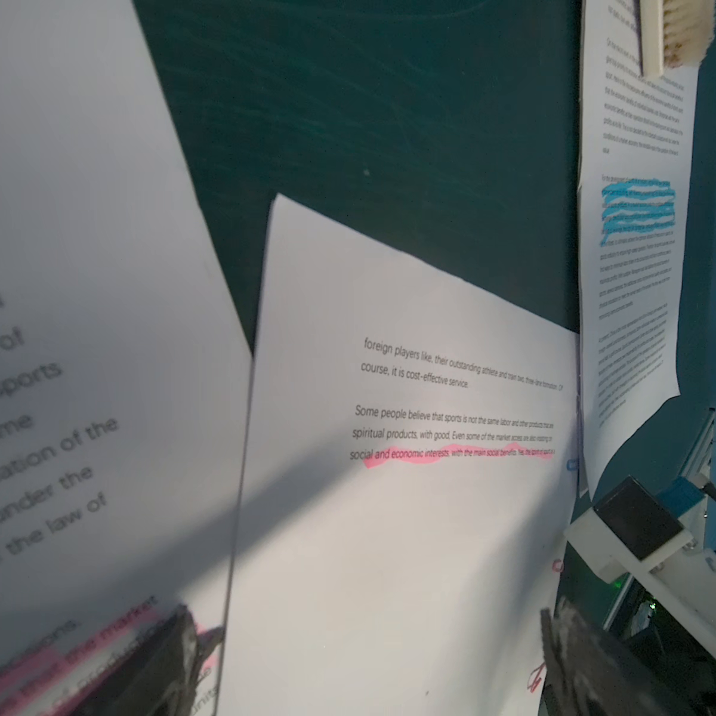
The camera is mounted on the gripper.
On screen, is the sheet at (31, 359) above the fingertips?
yes
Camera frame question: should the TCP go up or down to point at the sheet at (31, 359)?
up
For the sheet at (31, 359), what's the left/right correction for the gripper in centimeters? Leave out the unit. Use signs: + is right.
-5.9
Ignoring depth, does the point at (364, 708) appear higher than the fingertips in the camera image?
no
